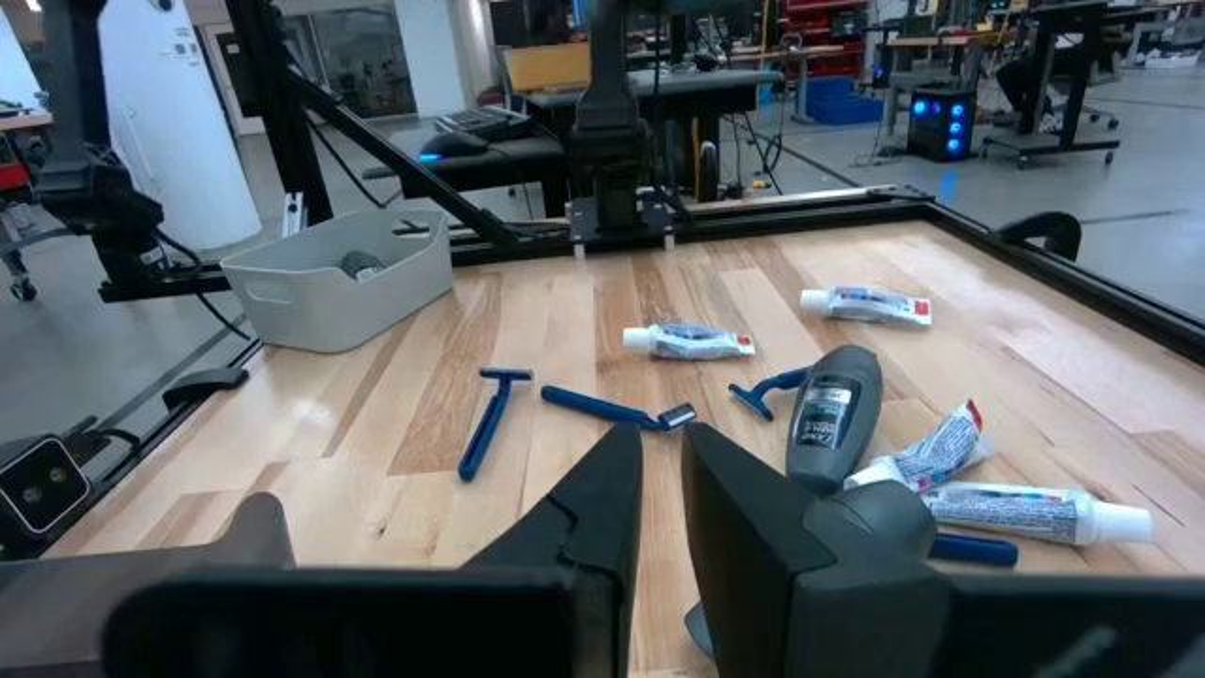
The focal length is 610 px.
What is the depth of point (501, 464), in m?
0.383
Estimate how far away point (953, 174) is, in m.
4.116
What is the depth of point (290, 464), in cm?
40.5
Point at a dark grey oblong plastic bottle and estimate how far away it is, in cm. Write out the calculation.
Location: (838, 402)
Opposite edges: (796, 406), (872, 431)
Size in pixels = √((872 − 796)² + (431 − 406)²) = 80 px
Physical size ≈ 4.2 cm
Distance = focal length × physical size / size in pixels = 610 × 4.2 / 80 = 32.0 cm
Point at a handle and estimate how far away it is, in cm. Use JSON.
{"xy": [554, 394], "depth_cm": 43.9}
